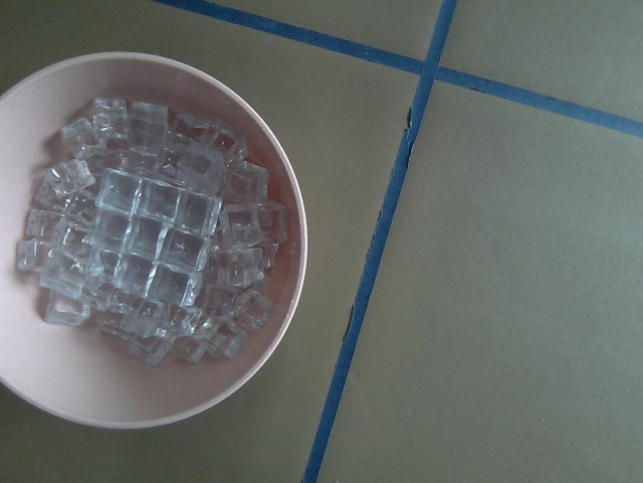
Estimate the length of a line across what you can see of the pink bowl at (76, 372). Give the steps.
Actual span: about 20.0 cm
Edge pixels: (153, 55), (153, 425)
Span in pixels = 425 - 55 = 370 px
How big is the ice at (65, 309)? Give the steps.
Actual span: about 2.6 cm
Edge pixels: (48, 306), (89, 315)
Span in pixels = sqrt((89 - 48)^2 + (315 - 306)^2) = 42 px
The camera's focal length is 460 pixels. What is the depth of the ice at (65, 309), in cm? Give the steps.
Depth = focal length * actual span / span in pixels = 460 * 2.6 / 42 = 28.5 cm
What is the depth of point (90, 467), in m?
0.347
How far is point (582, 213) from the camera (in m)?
0.333
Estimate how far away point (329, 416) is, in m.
0.342
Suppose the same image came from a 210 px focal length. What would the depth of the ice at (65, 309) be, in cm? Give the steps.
Depth = focal length * actual span / span in pixels = 210 * 2.6 / 42 = 13.0 cm
